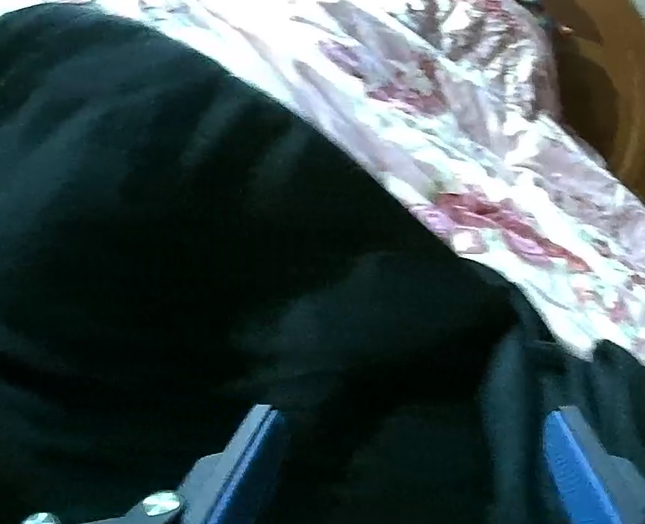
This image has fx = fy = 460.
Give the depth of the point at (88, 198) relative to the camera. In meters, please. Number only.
0.146
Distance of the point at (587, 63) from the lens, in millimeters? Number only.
1563
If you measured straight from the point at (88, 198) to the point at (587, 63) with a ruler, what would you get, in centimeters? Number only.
200.6
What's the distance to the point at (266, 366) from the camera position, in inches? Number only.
6.4
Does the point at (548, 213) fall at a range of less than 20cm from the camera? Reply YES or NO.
NO.
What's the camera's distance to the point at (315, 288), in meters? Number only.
0.184
